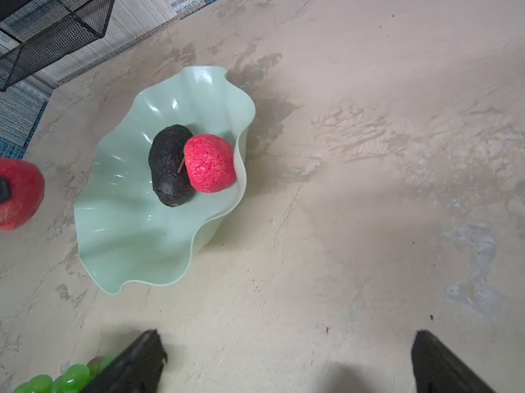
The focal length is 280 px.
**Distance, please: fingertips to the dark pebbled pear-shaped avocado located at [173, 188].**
0.241 metres

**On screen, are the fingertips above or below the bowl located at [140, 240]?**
below

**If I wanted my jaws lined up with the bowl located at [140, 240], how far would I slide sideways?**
0.163 metres to the left

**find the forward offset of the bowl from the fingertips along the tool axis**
0.201 metres

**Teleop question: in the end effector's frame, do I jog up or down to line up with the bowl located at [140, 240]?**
down

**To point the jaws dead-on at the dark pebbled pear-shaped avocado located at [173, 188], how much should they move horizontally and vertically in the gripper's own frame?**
0.117 metres to the left, 0.044 metres down

